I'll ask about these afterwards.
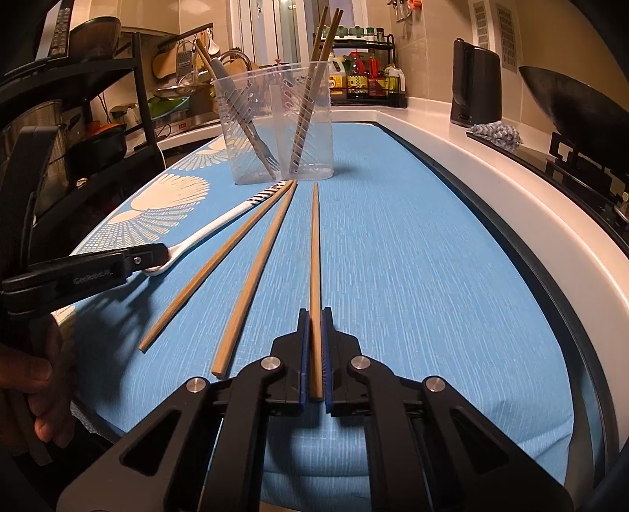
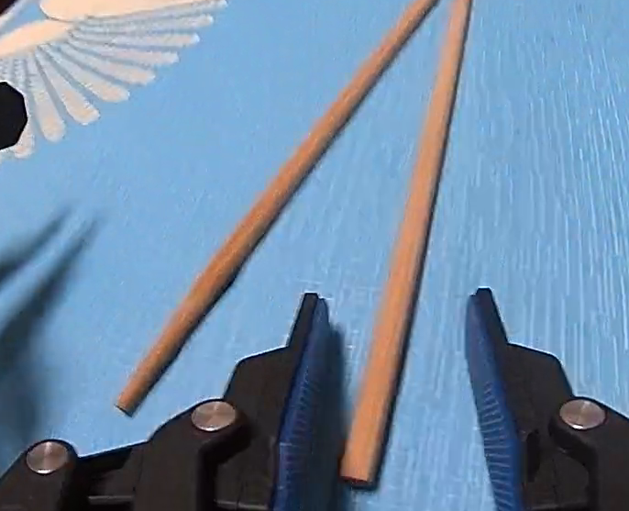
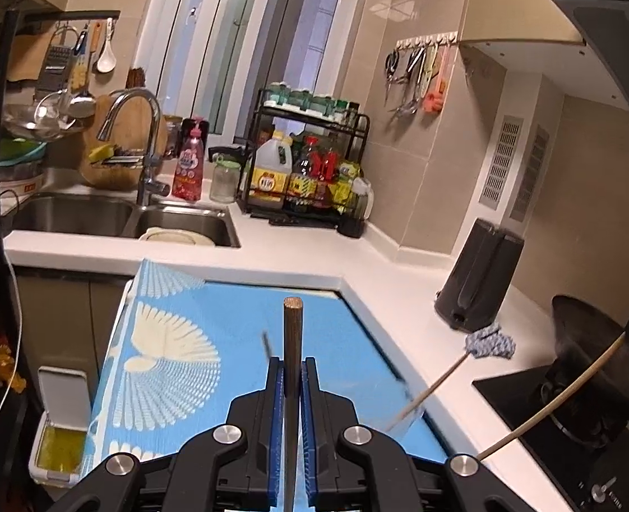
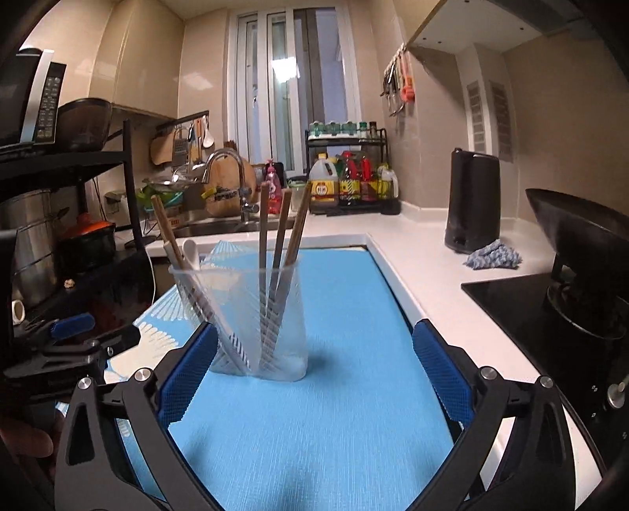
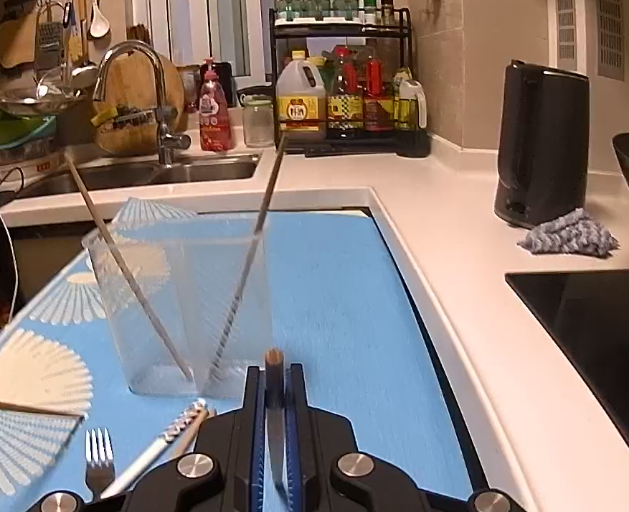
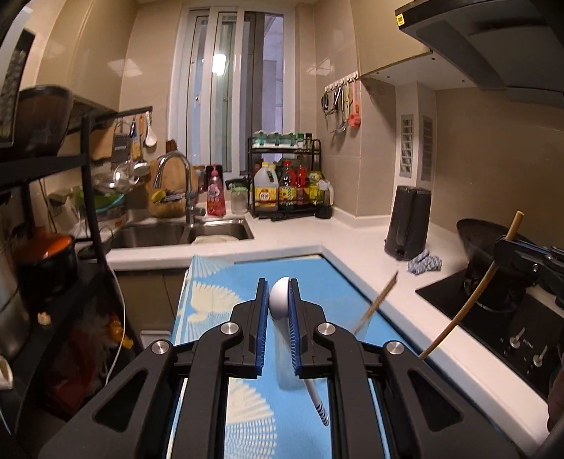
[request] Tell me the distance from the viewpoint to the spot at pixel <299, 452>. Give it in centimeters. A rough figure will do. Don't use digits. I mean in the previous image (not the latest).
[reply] eight centimetres
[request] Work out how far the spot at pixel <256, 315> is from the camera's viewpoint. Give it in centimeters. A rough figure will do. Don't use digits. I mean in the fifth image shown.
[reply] thirty-five centimetres
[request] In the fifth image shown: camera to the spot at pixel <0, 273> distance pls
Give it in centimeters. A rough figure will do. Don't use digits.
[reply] eighty-two centimetres
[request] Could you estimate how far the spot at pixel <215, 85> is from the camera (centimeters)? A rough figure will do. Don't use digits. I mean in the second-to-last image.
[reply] one hundred twenty centimetres
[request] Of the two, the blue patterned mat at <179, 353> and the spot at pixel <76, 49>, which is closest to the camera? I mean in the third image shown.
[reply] the blue patterned mat at <179, 353>
